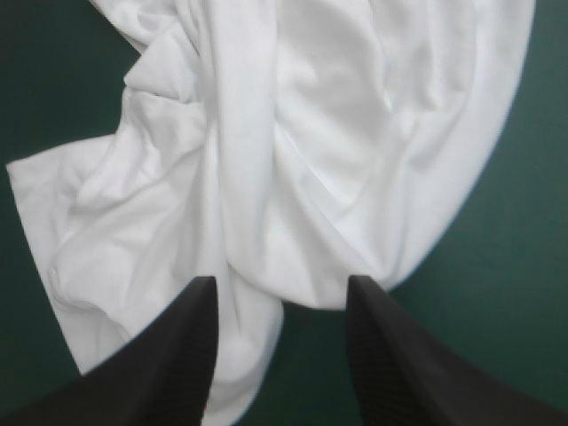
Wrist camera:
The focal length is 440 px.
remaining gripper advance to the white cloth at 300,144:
15.6 cm
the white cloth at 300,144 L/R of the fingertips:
right
